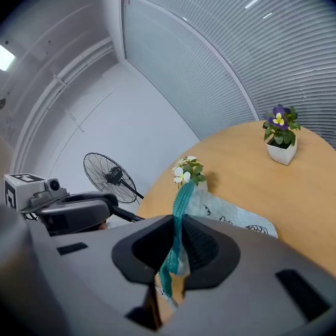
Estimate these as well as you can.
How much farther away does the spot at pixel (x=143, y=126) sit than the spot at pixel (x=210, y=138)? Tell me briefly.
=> Depth difference is 33.8 inches.
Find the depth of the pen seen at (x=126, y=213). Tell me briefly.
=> About 4.5 inches.
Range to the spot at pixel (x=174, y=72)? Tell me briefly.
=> About 32.2 inches from the camera.
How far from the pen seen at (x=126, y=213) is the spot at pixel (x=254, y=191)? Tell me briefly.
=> My estimate is 11.7 inches.
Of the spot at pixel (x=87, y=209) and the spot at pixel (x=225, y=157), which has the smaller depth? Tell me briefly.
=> Pretty sure it's the spot at pixel (x=87, y=209).
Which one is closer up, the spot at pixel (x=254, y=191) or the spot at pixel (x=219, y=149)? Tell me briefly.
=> The spot at pixel (x=254, y=191).
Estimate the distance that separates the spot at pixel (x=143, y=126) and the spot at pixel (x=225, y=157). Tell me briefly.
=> Roughly 55.4 inches in a straight line.
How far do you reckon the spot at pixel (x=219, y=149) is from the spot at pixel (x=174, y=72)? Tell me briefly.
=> Around 40.6 inches, point to point.
